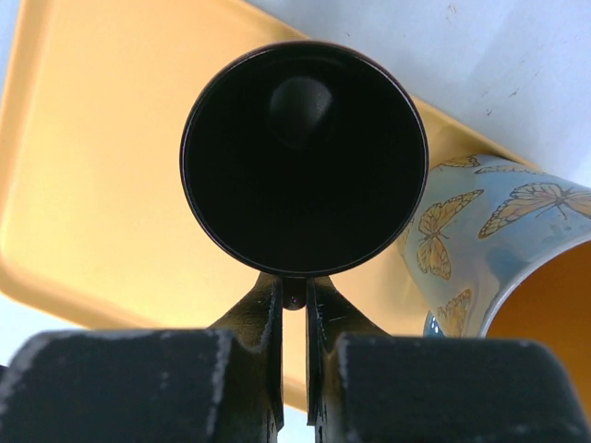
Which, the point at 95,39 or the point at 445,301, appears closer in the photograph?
the point at 445,301

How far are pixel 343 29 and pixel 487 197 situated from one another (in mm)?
114

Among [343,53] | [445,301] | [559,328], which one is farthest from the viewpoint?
[559,328]

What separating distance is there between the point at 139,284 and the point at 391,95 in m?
0.206

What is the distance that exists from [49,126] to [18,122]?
0.016m

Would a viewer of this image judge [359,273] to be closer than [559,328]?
No

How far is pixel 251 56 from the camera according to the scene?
0.290ft

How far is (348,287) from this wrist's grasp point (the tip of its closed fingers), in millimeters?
100

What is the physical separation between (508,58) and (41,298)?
321 mm

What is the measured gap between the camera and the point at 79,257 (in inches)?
9.12

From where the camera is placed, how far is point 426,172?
10.4 cm

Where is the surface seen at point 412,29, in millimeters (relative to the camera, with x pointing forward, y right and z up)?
(188, 59, 103)

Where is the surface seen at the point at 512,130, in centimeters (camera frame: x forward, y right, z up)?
(20.6, 12.3, 5.4)

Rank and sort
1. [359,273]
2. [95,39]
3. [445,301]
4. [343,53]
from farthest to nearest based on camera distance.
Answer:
[359,273]
[95,39]
[445,301]
[343,53]

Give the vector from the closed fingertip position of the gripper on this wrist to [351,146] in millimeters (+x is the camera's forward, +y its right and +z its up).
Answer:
(6, 23, 50)

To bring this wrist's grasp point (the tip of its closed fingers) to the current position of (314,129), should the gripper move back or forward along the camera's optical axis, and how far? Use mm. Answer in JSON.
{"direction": "forward", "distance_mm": 23}

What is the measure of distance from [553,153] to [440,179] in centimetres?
8.3

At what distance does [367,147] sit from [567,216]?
70 mm

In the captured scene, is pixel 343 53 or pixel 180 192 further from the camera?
pixel 180 192

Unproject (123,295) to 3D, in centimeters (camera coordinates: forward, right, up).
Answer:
(24.2, -11.9, -4.8)

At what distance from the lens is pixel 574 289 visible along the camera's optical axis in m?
0.165

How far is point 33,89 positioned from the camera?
0.641 feet

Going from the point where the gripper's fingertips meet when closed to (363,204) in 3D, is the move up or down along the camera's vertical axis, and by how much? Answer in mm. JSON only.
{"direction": "up", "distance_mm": 24}

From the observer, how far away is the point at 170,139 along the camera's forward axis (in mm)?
206

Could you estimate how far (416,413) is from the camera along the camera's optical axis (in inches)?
1.18

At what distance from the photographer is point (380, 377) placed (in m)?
0.032

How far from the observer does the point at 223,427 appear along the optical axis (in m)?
0.032
